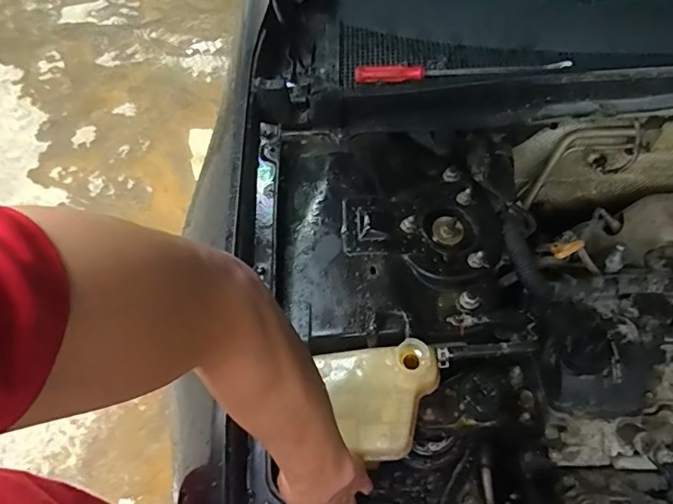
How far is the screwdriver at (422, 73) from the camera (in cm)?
71.5
